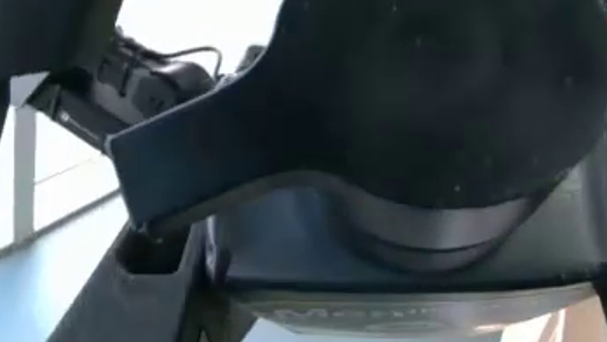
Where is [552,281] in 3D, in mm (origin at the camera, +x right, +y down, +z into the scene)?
(36, 16, 81)

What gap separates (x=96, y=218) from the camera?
1625 millimetres

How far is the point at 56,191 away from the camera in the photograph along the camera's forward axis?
5.530 ft

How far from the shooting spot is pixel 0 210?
4.763 ft

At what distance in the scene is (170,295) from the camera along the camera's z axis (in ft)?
0.27

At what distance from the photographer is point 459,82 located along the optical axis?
0.181ft

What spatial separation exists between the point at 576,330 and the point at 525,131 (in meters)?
0.96

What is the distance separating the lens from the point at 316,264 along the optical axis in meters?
0.08

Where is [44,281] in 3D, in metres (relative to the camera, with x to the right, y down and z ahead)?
(-0.590, 0.251, 1.384)

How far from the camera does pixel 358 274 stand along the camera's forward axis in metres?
0.08

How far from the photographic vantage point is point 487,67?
56 millimetres

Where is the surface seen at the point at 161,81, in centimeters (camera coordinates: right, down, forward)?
(-11.7, -7.5, 48.0)

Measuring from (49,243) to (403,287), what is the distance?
1568mm

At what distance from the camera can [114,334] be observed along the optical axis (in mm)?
78
